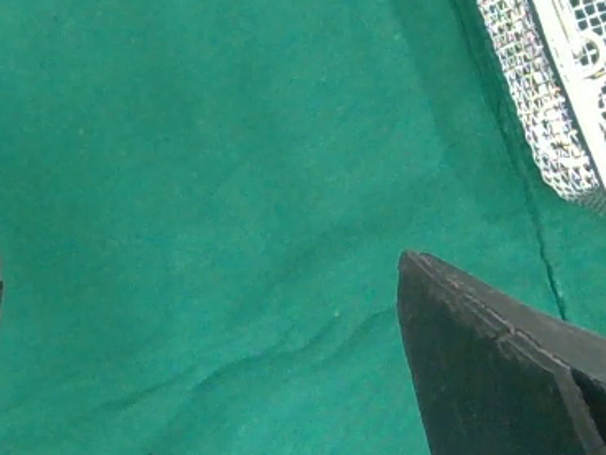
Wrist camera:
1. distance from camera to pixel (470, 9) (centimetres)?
~32.3cm.
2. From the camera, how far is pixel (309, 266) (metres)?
~0.321m.
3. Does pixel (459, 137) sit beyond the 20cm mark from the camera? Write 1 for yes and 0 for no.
1
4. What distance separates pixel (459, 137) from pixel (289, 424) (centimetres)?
~14.8cm.
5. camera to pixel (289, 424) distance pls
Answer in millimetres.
~324mm.
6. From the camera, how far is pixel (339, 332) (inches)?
~12.7in.
